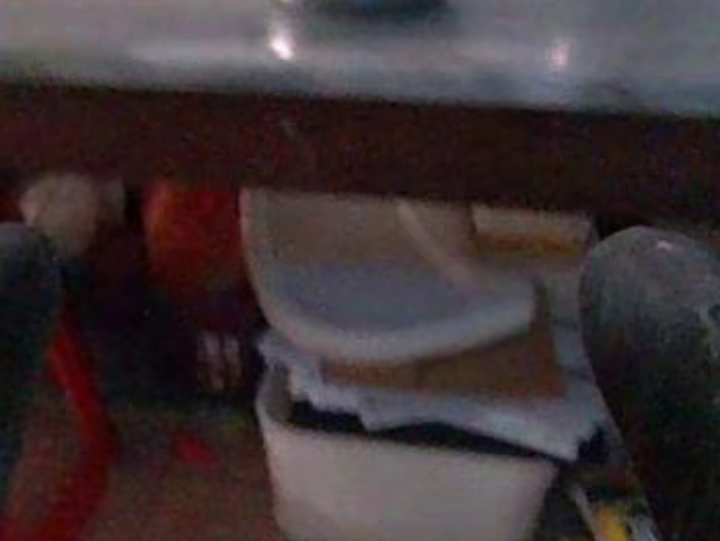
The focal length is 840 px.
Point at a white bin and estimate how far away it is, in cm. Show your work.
Pixel: (352, 492)
Edges: (265, 450), (531, 536)
Span in pixels = sqrt((531 - 265)^2 + (536 - 450)^2) = 280 px
Real span ≈ 30.2 cm
Distance from the camera = focal length * real span / span in pixels = 840 * 30.2 / 280 = 90.6 cm
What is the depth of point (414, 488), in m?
0.876
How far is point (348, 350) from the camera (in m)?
0.861
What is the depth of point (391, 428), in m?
0.850
